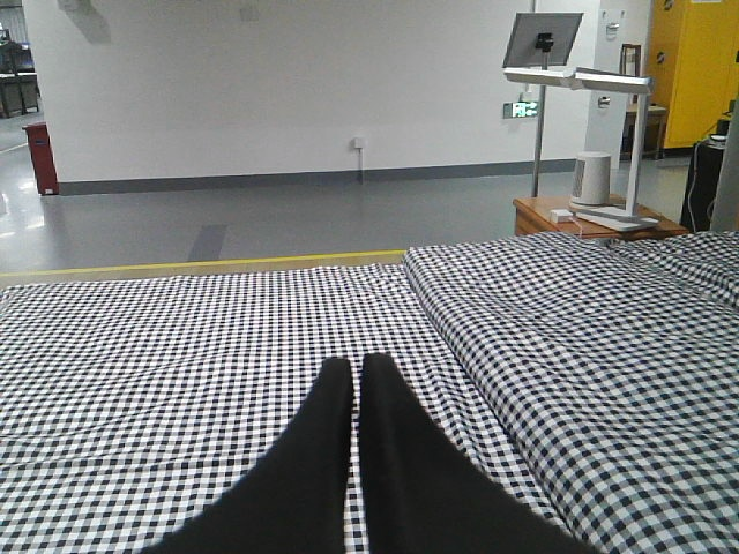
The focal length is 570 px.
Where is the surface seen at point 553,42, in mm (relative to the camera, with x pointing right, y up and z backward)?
(757, 822, -2230)

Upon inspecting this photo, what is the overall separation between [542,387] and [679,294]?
437 millimetres

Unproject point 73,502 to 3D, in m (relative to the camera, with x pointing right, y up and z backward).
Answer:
(-0.367, -0.320, -0.742)

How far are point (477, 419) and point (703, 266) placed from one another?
767mm

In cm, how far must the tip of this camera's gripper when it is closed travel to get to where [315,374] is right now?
92.7

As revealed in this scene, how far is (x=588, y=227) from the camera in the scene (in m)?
1.789

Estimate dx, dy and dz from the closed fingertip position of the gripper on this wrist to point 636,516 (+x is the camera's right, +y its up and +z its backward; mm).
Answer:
(292, -246, -486)

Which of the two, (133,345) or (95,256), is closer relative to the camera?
(133,345)

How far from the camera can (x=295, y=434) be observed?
87 mm

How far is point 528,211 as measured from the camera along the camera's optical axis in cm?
205.3

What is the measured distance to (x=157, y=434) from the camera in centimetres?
87.1

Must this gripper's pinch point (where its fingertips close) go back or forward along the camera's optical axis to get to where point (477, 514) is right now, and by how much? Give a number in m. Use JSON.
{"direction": "back", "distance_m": 0.056}

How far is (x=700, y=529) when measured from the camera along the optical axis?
57.4 cm

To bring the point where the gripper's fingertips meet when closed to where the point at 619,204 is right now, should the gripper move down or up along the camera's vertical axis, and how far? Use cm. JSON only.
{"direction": "up", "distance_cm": 19.9}

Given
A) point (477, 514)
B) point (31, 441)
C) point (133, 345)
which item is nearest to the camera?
point (477, 514)

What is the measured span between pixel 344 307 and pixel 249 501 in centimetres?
122.6

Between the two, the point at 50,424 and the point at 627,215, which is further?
the point at 627,215

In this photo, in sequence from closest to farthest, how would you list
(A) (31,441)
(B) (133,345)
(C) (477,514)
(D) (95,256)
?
1. (C) (477,514)
2. (A) (31,441)
3. (B) (133,345)
4. (D) (95,256)

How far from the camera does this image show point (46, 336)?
3.919 ft

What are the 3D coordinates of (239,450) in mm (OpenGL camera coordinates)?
(-172, -286, -834)

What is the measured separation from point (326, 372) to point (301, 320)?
1.125 metres

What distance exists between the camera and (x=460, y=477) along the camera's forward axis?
7.4 centimetres

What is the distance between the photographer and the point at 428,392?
0.954 m

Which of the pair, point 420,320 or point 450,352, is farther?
point 420,320

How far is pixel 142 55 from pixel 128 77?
0.198m

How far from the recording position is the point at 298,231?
138.94 inches

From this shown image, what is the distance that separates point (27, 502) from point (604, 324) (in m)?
0.922
